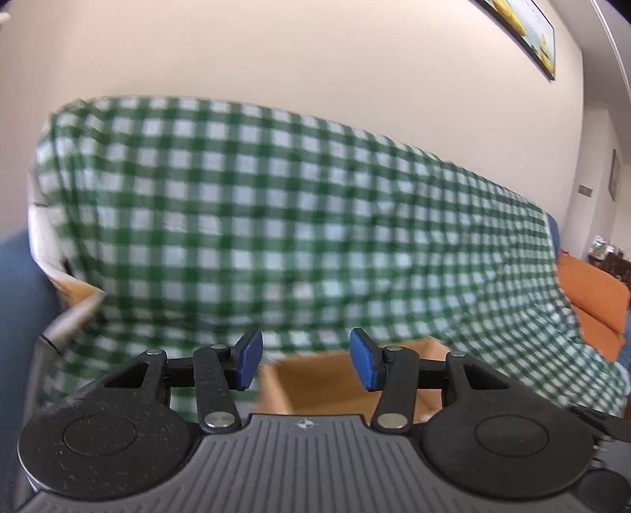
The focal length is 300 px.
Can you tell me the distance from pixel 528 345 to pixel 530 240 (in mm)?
468

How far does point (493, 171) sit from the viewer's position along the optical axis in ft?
3.08

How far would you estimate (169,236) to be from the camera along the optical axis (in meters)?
0.44

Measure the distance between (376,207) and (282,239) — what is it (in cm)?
21.9

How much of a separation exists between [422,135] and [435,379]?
0.87 meters

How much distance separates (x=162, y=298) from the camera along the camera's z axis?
45.3cm

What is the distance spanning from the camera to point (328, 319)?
593 mm

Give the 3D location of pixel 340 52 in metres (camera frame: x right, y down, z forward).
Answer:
(0.084, -0.549, 0.614)

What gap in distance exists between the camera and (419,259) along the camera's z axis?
0.68 m

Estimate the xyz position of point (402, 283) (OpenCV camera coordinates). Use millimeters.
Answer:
(224, 45, 667)

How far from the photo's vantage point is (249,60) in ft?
1.83

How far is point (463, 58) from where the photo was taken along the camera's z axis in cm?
73.0

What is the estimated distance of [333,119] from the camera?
67.8 cm

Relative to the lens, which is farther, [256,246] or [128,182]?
[256,246]

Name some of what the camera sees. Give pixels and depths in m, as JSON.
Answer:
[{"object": "small compass-like emblem", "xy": [307, 425], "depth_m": 0.059}]

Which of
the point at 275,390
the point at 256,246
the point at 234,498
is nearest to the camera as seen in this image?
the point at 234,498

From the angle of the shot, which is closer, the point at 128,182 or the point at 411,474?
the point at 411,474

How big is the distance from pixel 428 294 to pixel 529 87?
3.881ft
